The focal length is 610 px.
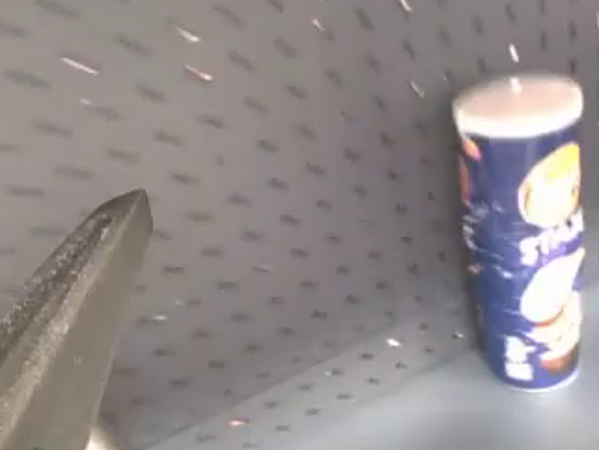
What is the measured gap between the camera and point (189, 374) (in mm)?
384

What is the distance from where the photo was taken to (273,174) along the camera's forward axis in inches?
14.11

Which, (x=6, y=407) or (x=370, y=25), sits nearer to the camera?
(x=6, y=407)

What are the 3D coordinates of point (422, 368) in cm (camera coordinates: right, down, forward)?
(9.6, 11.1, 46.2)

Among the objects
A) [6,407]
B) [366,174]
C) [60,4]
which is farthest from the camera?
[366,174]

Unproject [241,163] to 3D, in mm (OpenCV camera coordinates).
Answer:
(-32, -34, 348)

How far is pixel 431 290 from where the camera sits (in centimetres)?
43.7

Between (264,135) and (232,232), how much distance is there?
6.0 centimetres

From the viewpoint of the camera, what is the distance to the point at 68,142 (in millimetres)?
308

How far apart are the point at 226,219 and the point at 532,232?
0.182 metres

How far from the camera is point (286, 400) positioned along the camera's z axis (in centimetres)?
42.0

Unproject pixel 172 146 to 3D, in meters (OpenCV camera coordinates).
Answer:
(-0.066, -0.041, 0.329)

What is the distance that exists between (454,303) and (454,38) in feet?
0.626

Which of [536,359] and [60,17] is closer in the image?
[60,17]

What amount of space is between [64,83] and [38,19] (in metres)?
0.029

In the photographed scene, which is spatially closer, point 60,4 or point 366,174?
point 60,4

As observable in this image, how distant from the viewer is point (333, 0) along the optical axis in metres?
0.333

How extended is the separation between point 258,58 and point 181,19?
1.72 inches

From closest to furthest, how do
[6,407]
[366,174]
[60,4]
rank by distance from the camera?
[6,407] < [60,4] < [366,174]

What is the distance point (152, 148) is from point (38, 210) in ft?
0.210

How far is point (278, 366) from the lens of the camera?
16.09 inches

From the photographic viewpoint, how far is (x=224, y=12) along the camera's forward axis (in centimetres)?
31.4

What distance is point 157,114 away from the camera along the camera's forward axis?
0.320 metres
